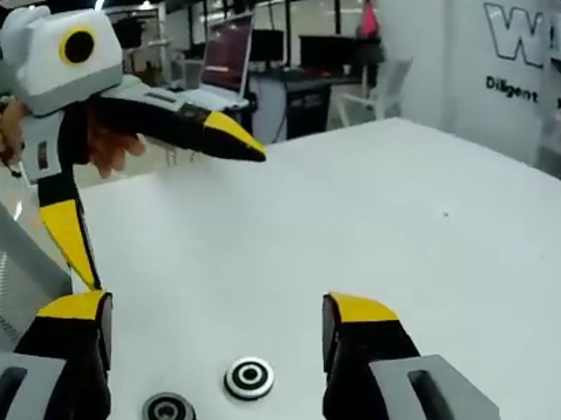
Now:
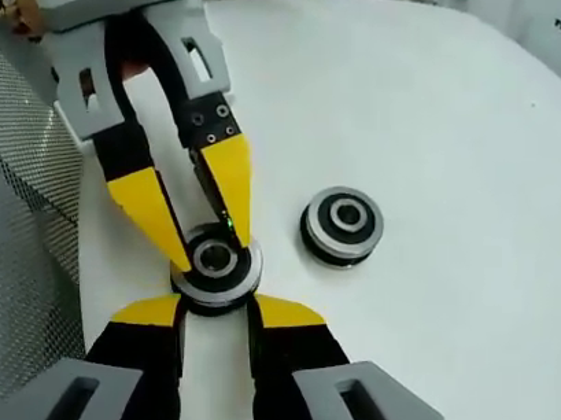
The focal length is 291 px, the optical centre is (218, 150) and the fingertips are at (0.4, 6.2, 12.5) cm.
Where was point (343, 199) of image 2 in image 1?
[247, 365]
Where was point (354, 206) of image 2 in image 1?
[254, 369]
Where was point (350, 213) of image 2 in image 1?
[251, 373]
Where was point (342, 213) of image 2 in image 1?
[246, 373]
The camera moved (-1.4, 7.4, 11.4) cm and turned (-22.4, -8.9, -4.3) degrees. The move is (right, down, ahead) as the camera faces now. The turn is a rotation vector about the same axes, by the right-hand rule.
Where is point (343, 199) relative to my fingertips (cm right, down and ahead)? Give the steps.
Same point in image 1: (247, 365)
Lens distortion: too large to triangulate
Depth by eye ≈ 14.2 cm
Right of the camera ≈ 6.6 cm
Down from the camera ≈ 2.6 cm
Offset = (right, down, depth) - fingertips = (6.6, 2.6, 14.2) - (0.4, 6.2, 12.5) = (6.2, -3.6, 1.7) cm
If I closed now, would that point be between the fingertips? no
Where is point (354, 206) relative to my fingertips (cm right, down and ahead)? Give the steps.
Same point in image 1: (254, 369)
Lens distortion: too large to triangulate
Depth by eye ≈ 13.7 cm
Right of the camera ≈ 7.1 cm
Down from the camera ≈ 2.9 cm
Offset = (right, down, depth) - fingertips = (7.1, 2.9, 13.7) - (0.4, 6.2, 12.5) = (6.7, -3.3, 1.2) cm
If I closed now, would that point be between the fingertips? no
